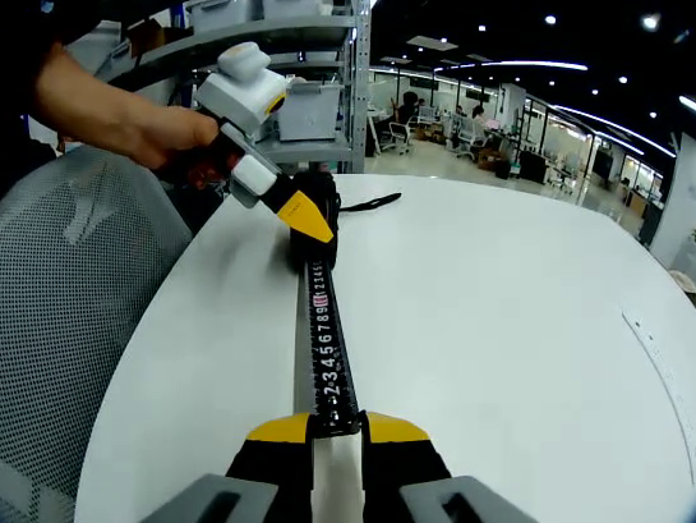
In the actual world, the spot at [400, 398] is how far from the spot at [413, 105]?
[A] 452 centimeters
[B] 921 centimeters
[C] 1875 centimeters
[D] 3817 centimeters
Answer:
A
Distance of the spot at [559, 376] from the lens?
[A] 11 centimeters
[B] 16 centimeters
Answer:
B
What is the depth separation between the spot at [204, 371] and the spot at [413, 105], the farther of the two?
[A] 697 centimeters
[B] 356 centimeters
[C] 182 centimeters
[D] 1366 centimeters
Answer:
B
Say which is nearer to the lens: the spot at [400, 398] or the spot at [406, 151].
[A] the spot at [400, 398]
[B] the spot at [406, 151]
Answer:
A
